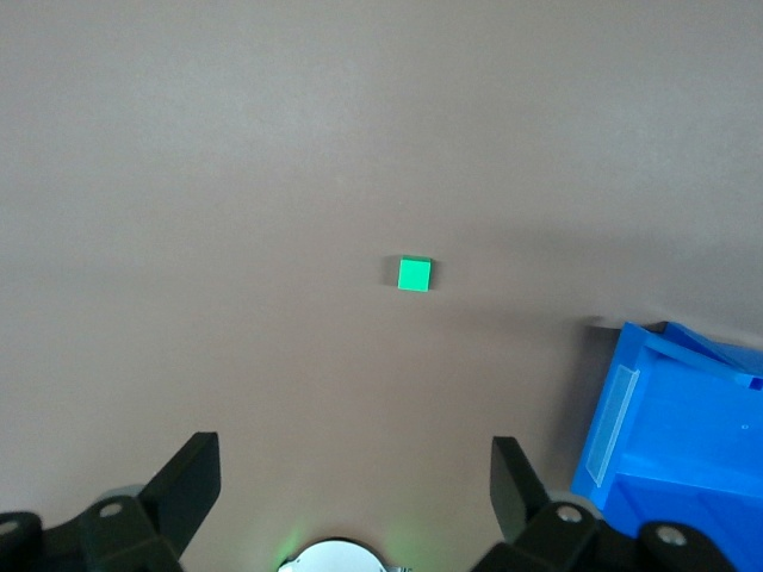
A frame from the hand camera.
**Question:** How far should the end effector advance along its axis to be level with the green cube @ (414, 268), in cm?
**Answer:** 38.6

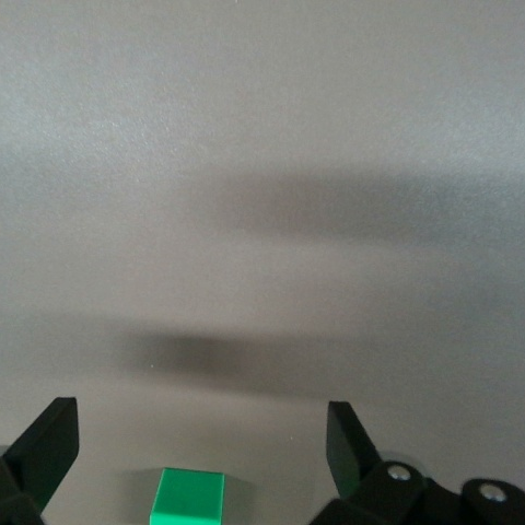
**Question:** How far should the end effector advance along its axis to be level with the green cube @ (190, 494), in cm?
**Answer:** 5.1

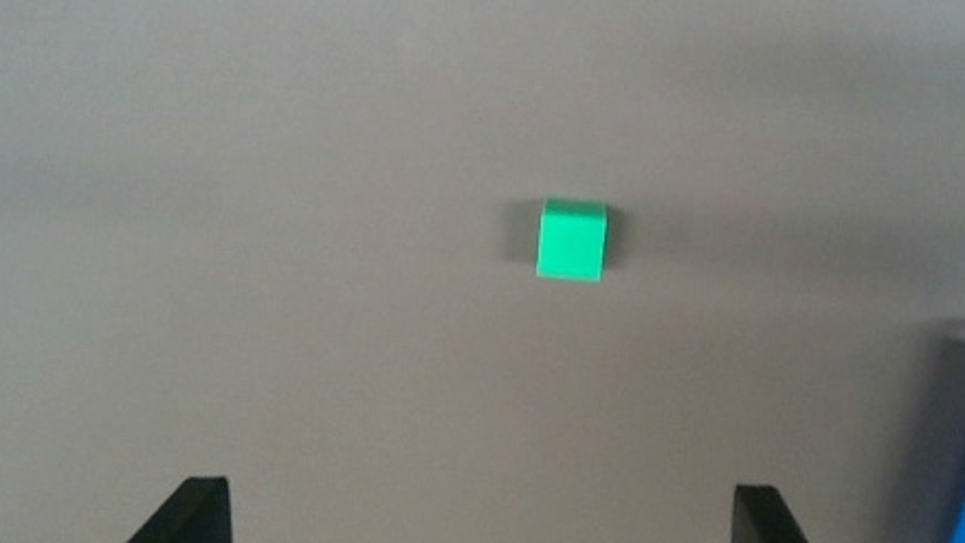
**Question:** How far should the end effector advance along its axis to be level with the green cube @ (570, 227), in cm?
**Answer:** 30.3

